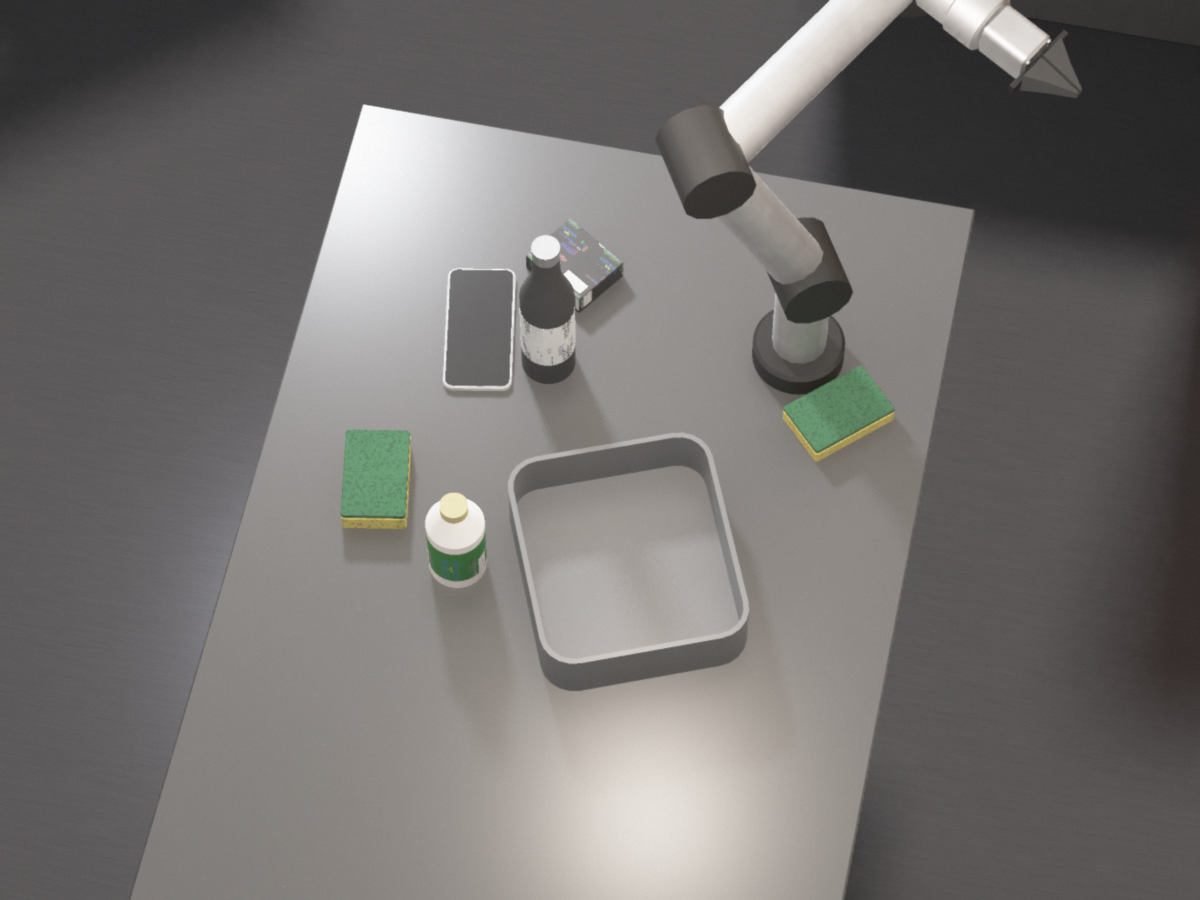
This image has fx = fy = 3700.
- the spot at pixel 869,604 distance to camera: 13.0 ft
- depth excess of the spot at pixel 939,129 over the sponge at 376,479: 4.1 ft
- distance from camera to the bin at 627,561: 13.1 ft
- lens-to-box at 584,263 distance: 13.6 ft
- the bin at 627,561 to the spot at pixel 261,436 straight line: 3.7 ft
